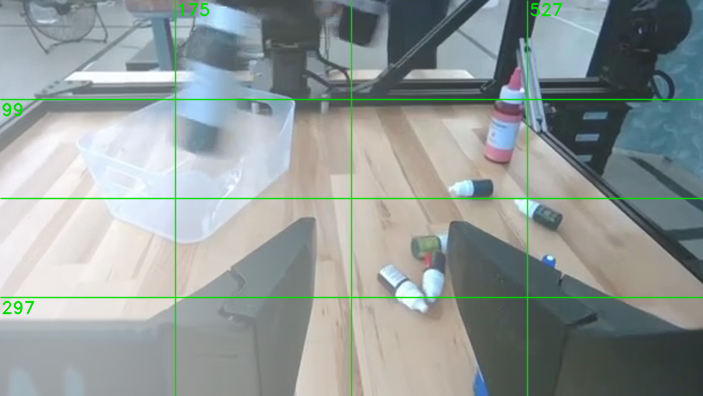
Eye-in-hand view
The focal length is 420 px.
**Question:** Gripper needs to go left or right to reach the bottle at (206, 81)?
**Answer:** Left.

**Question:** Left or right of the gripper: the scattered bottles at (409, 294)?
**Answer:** Right.

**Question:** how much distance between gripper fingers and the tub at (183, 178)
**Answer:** 0.289 meters.

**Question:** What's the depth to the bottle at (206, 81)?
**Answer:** 0.264 meters.

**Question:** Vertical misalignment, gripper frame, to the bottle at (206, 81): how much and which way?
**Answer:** Up 0.018 meters.

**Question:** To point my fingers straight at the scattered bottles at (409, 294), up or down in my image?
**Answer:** Down.

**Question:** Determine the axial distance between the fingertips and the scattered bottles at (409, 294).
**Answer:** 0.183 meters.

